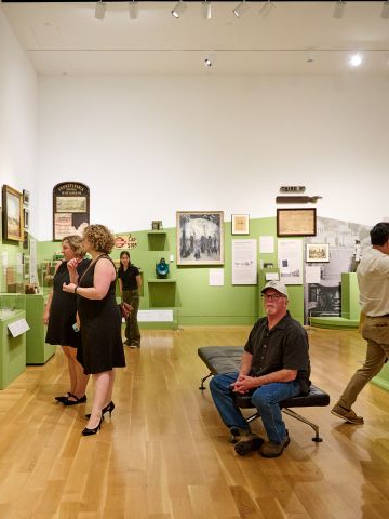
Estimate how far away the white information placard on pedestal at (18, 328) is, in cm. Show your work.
Opposite edges: (9, 332), (27, 323)
Physical size ~ 24.9 cm
Size in the image = sqrt((27 - 9)**2 + (332 - 323)**2) = 20 px
Focal length ~ 490 px
Depth = focal length * physical size / size in the image = 490 * 24.9 / 20 = 610.0 cm
